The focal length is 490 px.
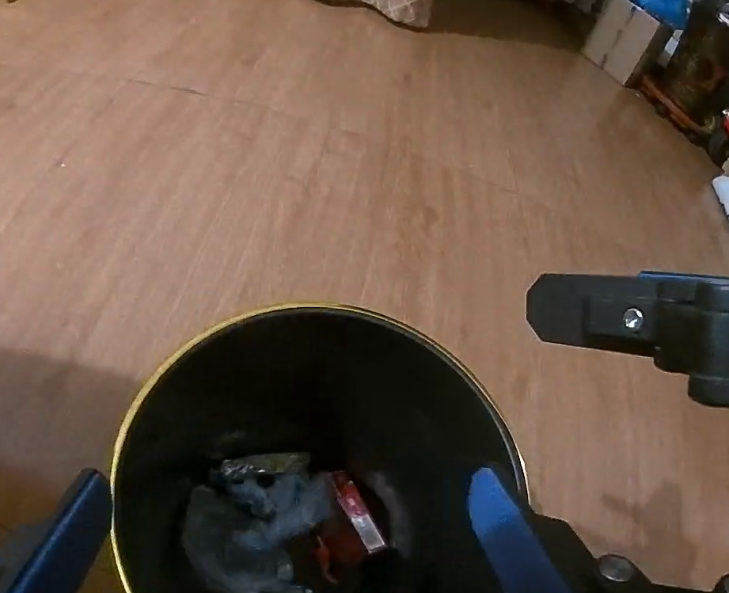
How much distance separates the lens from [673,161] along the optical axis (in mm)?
1535

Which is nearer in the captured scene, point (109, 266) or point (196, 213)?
point (109, 266)

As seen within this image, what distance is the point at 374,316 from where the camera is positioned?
313 millimetres

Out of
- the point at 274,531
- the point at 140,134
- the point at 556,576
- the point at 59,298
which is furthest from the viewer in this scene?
the point at 140,134

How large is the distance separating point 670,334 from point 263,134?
0.80m

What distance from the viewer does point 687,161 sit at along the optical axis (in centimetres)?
162.6

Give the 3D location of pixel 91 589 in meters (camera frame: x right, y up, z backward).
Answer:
(-0.251, -0.277, -0.346)

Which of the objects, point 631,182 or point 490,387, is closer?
point 490,387

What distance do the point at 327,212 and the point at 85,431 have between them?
462 millimetres

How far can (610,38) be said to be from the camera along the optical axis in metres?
1.80

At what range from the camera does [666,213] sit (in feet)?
3.96

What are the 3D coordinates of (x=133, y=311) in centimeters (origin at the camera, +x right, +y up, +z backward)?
(-27.3, -1.5, -53.4)

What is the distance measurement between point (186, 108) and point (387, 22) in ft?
2.71

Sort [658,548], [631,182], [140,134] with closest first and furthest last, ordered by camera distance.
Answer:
[658,548] → [140,134] → [631,182]

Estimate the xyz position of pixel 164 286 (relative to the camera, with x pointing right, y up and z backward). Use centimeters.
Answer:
(-24.6, 1.6, -56.8)

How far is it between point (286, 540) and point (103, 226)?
1.544 ft

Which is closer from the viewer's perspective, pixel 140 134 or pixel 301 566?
pixel 301 566

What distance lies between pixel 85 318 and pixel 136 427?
34.8 centimetres

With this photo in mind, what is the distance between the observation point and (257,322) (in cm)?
28.4

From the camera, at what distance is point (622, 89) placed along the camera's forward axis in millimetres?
1842

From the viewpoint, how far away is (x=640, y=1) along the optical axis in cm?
164.0

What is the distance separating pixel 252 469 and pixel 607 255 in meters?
0.84

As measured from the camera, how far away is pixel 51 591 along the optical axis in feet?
0.21
